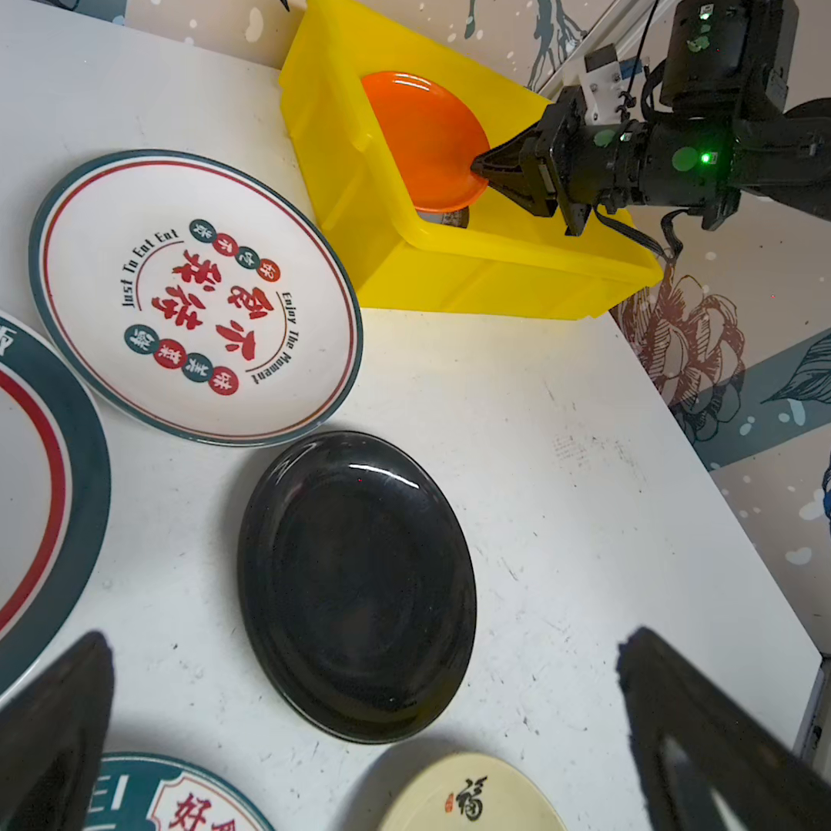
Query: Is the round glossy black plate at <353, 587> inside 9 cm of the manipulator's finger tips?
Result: No.
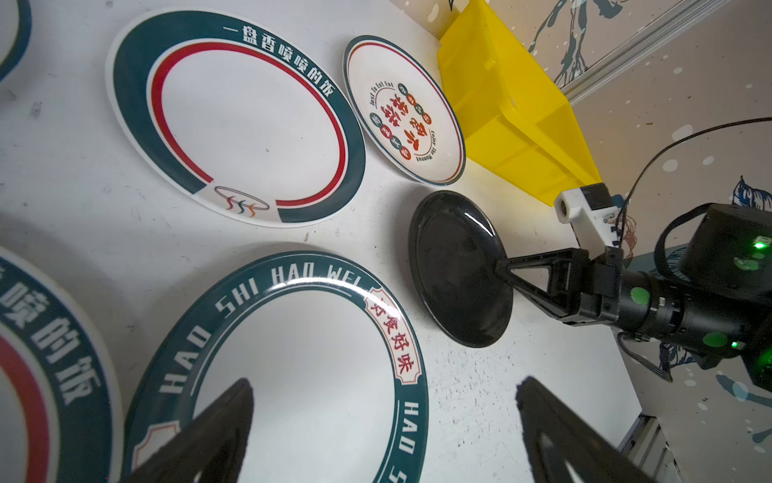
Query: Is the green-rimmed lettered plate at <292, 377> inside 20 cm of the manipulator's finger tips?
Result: Yes.
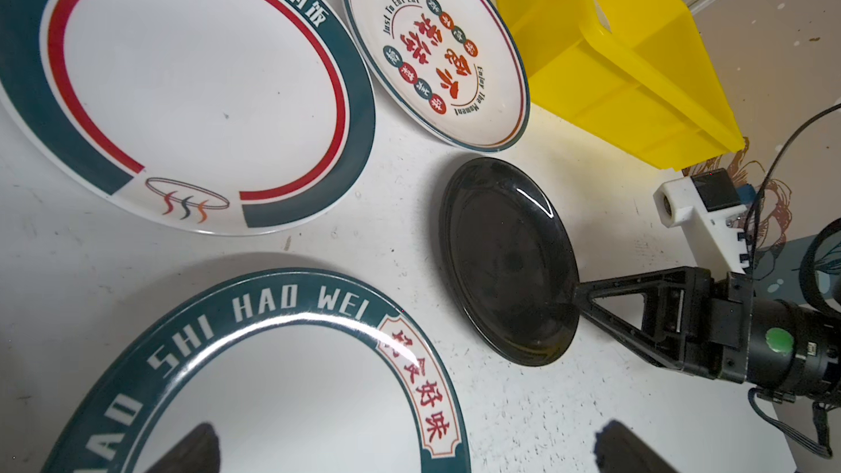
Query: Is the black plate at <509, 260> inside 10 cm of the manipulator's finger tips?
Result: No.
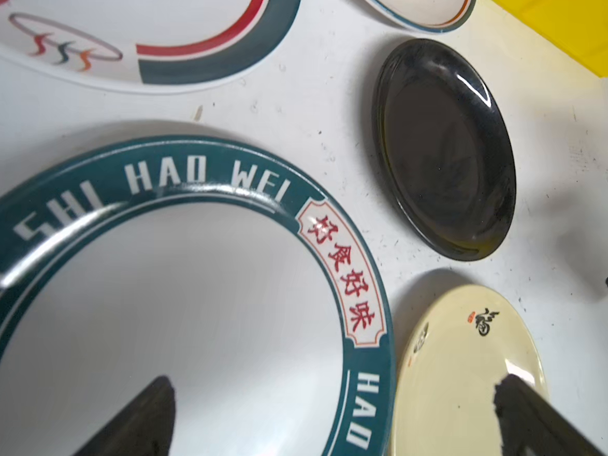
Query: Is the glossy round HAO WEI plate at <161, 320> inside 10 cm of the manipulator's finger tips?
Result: Yes.
